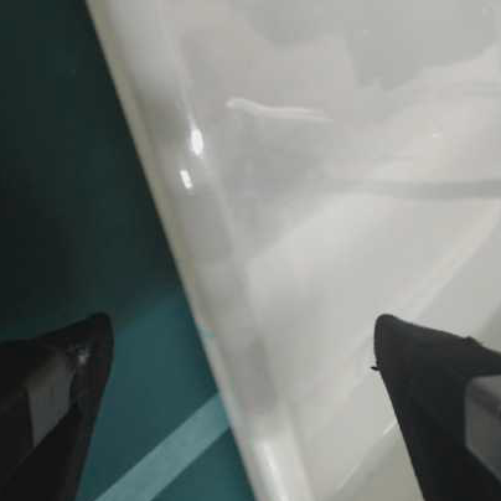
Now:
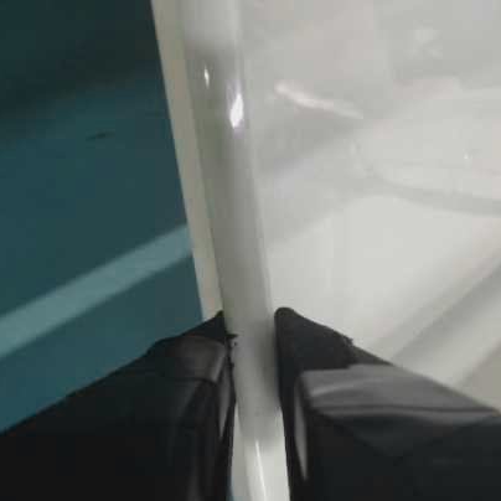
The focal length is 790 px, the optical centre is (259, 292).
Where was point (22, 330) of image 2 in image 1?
[200, 439]
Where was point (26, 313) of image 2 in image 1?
[203, 418]
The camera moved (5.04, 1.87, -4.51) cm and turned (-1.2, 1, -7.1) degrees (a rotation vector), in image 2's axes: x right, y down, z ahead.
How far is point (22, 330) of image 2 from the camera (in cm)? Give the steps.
Match in image 1: (200, 439)
Lens distortion: small
Without the rotation = (200, 439) rotated by (1.2, -1, 7.1) degrees = (170, 413)
Shift in x = 170 - 22 = 148 px
Pixels from centre = 170 - 259 = -89 px
Depth = (focal length × move right - pixels from centre × move ahead) / shift = (790 × 5.04 - (-89) × (-4.51)) / 148 = (3981.6 - 401.39) / 148 = 3580.21 / 148 = 24.2 cm
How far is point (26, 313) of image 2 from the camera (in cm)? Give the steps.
Match in image 1: (203, 418)
Lens distortion: small
Without the rotation = (203, 418) rotated by (1.2, -1, 7.1) degrees = (175, 393)
Shift in x = 175 - 26 = 149 px
Pixels from centre = 175 - 259 = -84 px
Depth = (focal length × move right - pixels from centre × move ahead) / shift = (790 × 5.04 - (-84) × (-4.51)) / 149 = (3981.6 - 378.84) / 149 = 3602.76 / 149 = 24.2 cm
